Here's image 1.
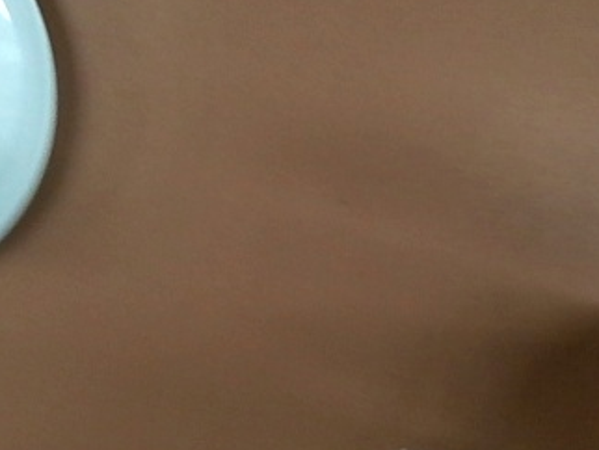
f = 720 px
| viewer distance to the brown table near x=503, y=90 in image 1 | 34.1 cm |
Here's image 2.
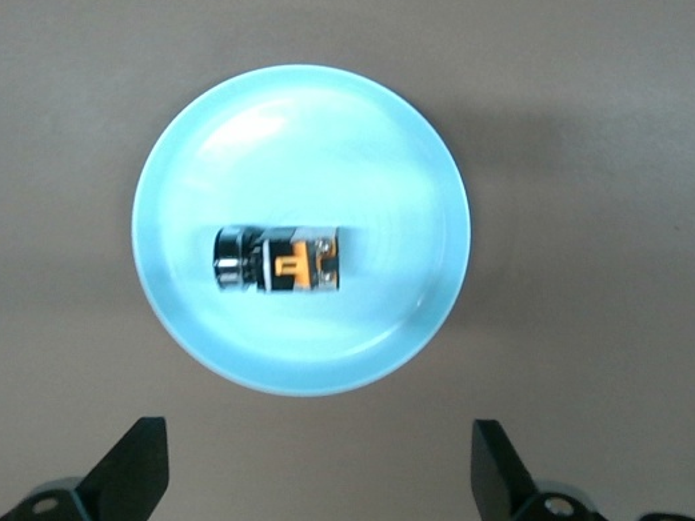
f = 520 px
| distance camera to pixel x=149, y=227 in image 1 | 34.1 cm |
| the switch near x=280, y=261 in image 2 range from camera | 27.2 cm |
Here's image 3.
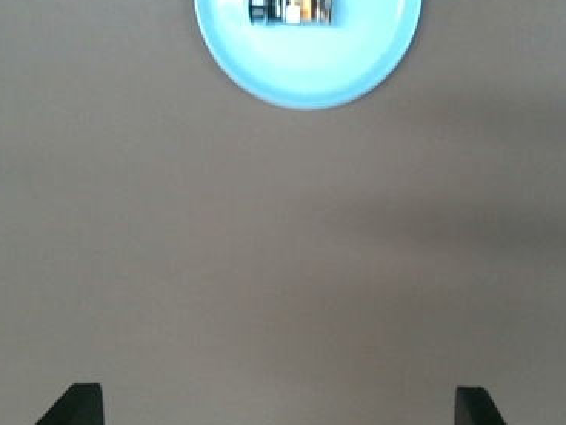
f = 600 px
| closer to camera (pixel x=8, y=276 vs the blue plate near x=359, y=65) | the blue plate near x=359, y=65 |
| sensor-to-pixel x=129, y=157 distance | 54.9 cm |
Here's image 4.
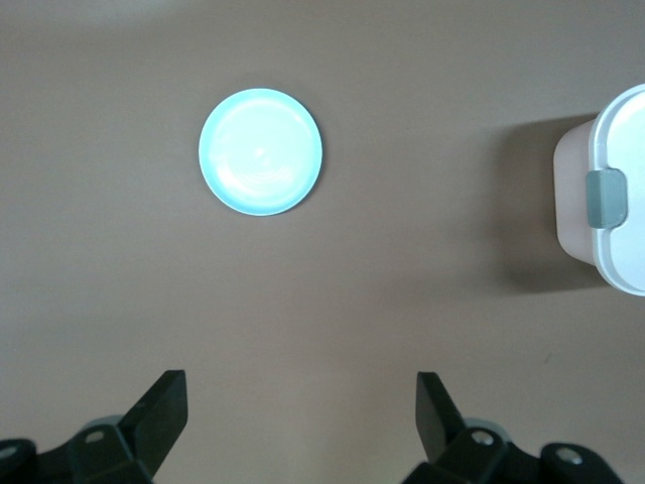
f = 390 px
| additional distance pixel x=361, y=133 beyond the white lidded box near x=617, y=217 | 15.5 cm |
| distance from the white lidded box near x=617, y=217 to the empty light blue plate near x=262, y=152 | 46.3 cm |
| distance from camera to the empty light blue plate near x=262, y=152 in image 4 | 59.1 cm |
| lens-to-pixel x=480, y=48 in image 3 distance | 49.5 cm |
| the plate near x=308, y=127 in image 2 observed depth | 28.1 cm |
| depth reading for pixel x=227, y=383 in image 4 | 64.9 cm |
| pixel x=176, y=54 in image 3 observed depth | 51.9 cm |
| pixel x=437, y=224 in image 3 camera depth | 54.2 cm |
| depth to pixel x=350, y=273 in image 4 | 61.4 cm |
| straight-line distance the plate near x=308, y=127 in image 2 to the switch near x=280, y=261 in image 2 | 7.5 cm |
